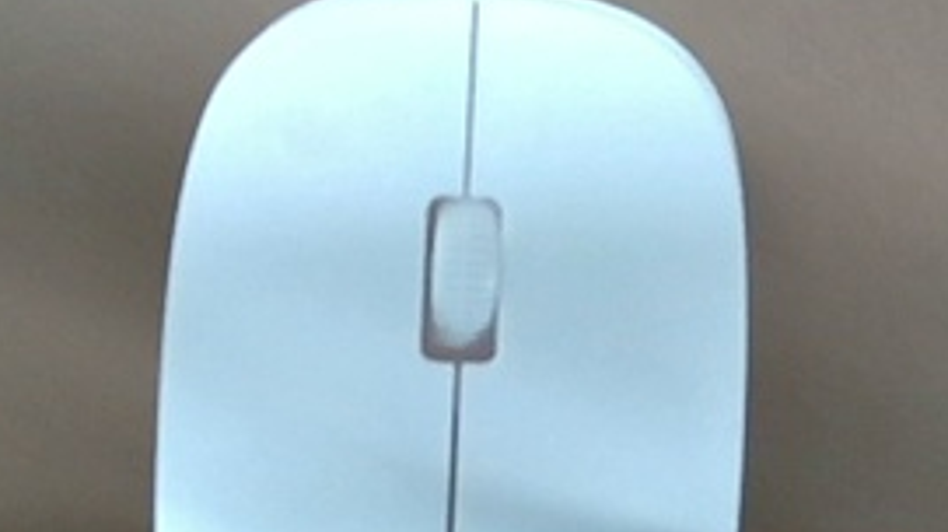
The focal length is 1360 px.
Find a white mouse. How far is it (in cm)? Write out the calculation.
Position in the image: (456, 400)
Opposite edges: (160, 462), (740, 486)
Size in pixels = √((740 − 160)² + (486 − 462)²) = 580 px
True size ≈ 5.7 cm
Depth = focal length × true size / size in pixels = 1360 × 5.7 / 580 = 13.4 cm
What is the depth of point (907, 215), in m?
0.21
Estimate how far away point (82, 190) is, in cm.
20.7
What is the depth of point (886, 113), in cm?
21.2
